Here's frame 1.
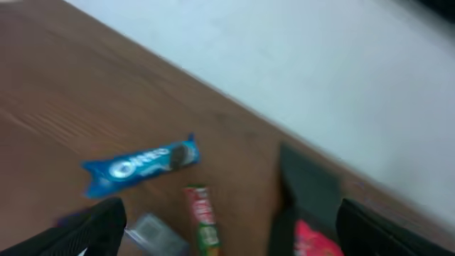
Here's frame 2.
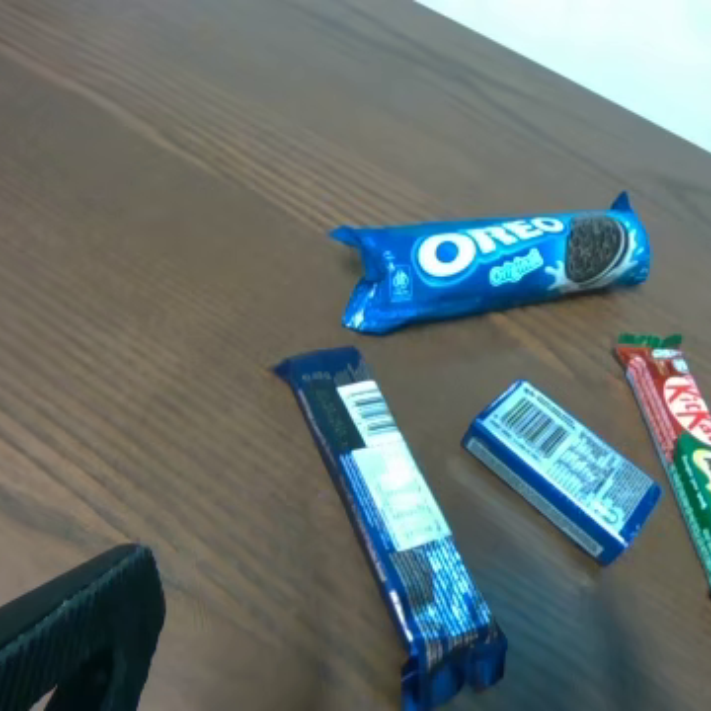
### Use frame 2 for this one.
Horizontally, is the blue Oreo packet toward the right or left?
Right

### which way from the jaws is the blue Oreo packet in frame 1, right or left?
Left

